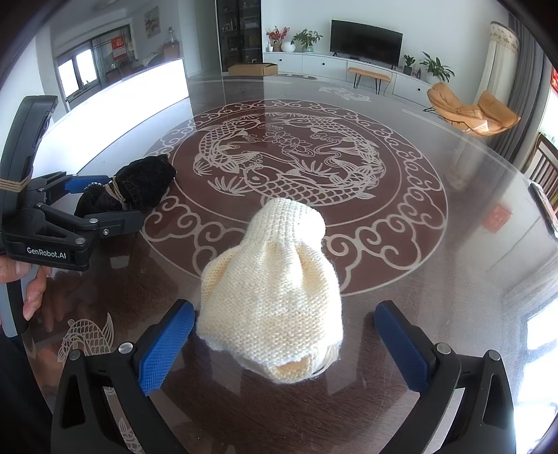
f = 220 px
The camera sees the spot at <338, 69> at a depth of 1939mm.
The estimated depth of the spot at <309, 155> from the camera is 201mm.
The spot at <446, 326> lies at roughly 100mm from the camera.
The distance between the lens and the spot at <378, 363> is 93mm.
From the look of it, the spot at <396, 156> is 209mm from the camera.
In the real scene, the spot at <396, 156> and the spot at <338, 69> are separated by 2682mm, point to point.
